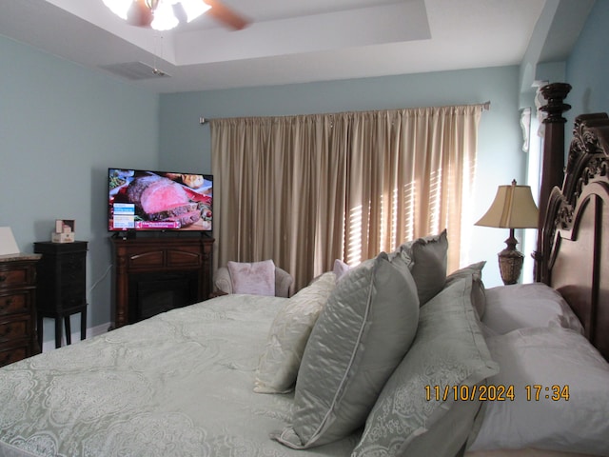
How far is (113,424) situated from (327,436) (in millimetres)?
620

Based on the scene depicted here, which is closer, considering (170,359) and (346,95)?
(170,359)

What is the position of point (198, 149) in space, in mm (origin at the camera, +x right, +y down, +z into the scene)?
(-1247, -923, 4969)

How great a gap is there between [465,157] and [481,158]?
0.16m

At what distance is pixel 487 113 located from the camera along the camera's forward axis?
13.0 ft

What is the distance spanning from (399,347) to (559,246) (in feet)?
4.21

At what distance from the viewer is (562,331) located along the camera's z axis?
1216 mm

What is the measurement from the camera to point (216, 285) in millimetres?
4160

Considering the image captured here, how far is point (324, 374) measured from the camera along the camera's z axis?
3.67ft

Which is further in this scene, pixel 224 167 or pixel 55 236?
pixel 224 167

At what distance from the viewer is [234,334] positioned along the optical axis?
84.3 inches

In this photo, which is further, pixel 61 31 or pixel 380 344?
pixel 61 31

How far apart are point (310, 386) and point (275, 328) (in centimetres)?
45

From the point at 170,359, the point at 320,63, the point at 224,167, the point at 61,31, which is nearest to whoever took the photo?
the point at 170,359

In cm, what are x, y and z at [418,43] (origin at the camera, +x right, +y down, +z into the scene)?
(90, -147, 336)

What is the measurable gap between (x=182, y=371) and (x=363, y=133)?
10.6 ft

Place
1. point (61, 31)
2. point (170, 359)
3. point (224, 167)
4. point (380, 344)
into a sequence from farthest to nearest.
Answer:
point (224, 167) > point (61, 31) > point (170, 359) > point (380, 344)

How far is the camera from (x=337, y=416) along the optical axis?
3.60 ft

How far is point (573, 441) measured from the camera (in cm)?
89

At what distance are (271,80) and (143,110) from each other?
159cm

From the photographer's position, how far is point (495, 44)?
3.35 meters

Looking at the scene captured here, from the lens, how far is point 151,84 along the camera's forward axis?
4656 mm

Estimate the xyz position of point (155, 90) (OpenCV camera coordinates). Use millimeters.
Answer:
(-1740, -1607, 4941)
